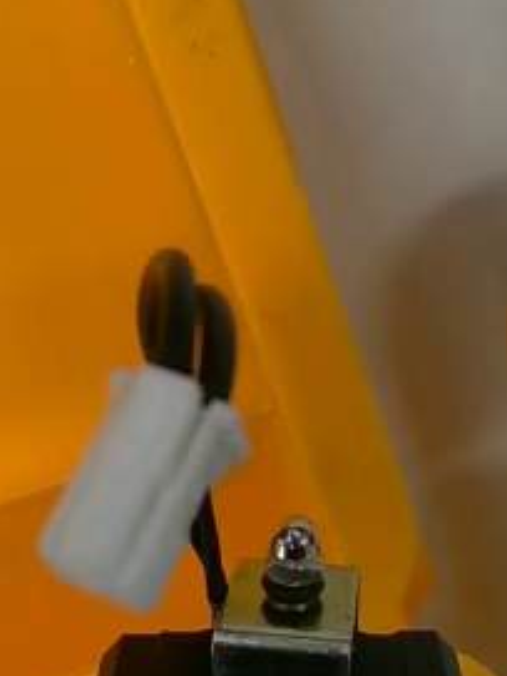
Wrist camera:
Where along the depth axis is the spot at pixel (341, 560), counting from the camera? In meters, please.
0.189 meters
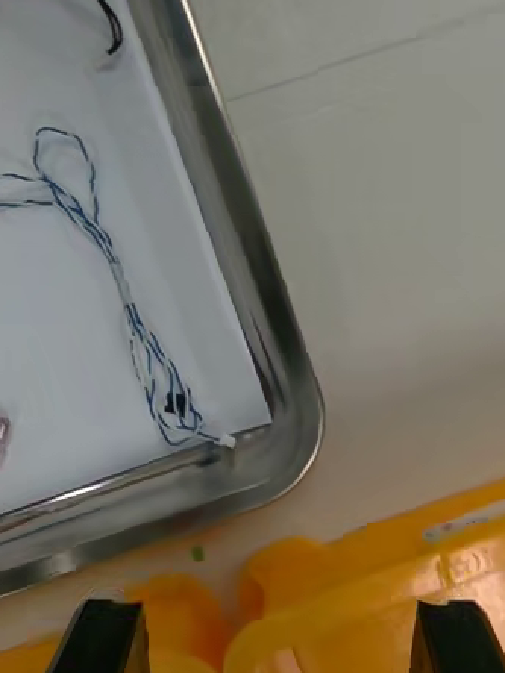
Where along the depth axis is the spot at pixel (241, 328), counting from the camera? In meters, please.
0.271 meters
